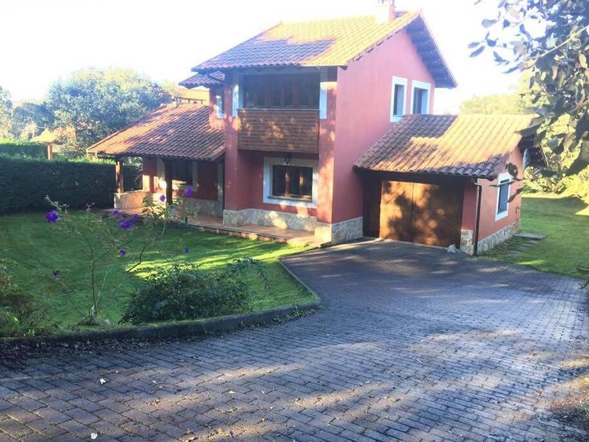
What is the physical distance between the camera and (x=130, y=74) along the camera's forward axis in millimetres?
71331

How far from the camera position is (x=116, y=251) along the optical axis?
780 cm

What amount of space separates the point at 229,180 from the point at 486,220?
9.17m

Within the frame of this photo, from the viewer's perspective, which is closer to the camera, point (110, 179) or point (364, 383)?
point (364, 383)

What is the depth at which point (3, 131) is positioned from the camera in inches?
1777

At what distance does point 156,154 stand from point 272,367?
16.1 meters

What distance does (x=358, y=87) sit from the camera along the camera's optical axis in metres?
17.8

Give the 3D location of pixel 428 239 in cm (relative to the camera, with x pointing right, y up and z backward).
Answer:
(461, -65, -1807)

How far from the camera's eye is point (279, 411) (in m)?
5.05

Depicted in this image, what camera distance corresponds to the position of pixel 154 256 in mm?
15644

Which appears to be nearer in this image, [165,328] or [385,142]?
[165,328]

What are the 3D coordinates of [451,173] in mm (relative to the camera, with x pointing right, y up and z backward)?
(4878, 1466, -16302)

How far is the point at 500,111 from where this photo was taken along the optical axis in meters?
64.6

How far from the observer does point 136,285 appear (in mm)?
13029

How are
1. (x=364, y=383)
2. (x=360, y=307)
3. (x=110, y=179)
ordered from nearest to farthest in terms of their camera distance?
(x=364, y=383) < (x=360, y=307) < (x=110, y=179)

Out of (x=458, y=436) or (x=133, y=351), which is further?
(x=133, y=351)

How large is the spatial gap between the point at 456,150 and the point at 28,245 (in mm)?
14370

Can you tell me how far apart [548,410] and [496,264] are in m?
11.2

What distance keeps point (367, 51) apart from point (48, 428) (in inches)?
615

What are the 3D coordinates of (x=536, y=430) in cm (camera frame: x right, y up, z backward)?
(242, -210, -526)

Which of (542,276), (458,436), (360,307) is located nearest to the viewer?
(458,436)

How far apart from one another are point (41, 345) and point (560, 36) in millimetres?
5845

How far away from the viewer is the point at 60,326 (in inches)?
289
